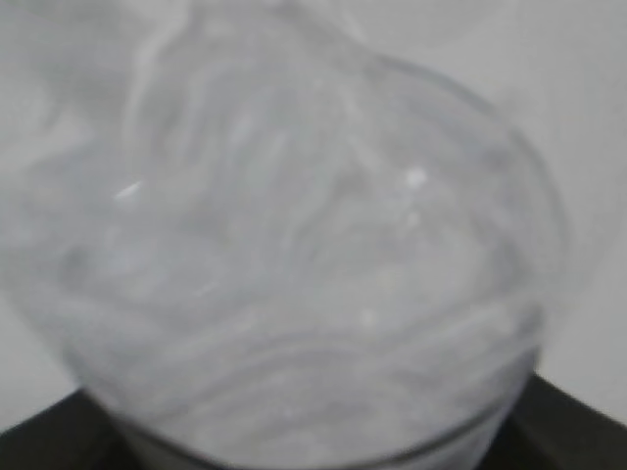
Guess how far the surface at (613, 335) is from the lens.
310 millimetres.
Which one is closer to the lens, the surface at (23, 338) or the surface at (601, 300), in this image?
It's the surface at (23, 338).
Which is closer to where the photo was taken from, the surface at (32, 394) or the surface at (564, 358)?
The surface at (32, 394), I think.
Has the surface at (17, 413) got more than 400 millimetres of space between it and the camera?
No.
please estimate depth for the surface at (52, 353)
The depth is 277 millimetres.
